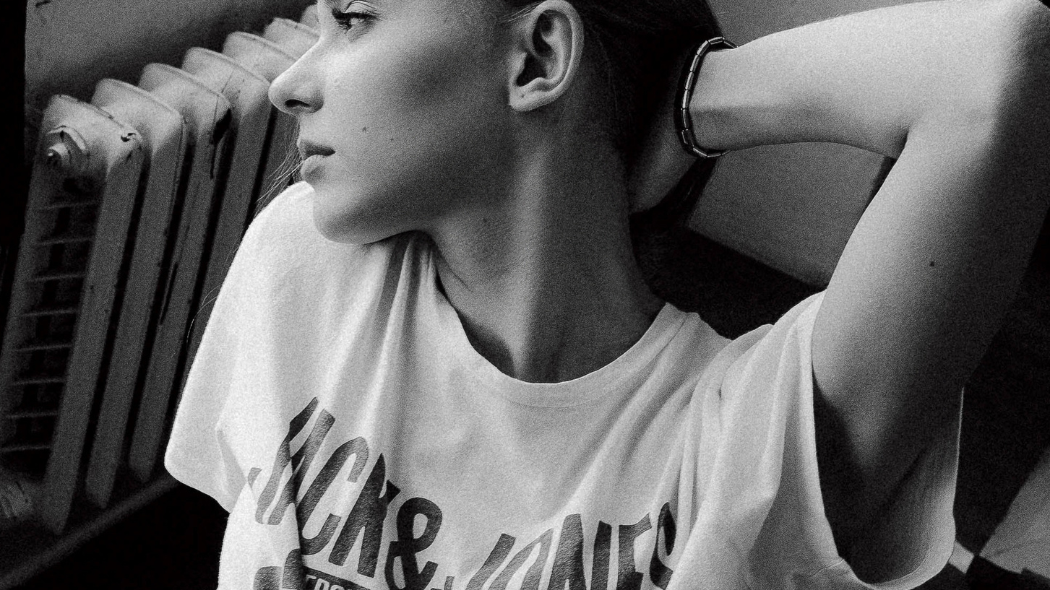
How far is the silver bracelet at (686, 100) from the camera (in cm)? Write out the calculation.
Edges: (708, 37), (699, 161)
Actual size ≈ 6.4 cm
Apparent size = √((708 - 699)² + (161 - 37)²) = 124 px
Focal length ≈ 2050 px
Depth = focal length · actual size / apparent size = 2050 · 6.4 / 124 = 105.8 cm
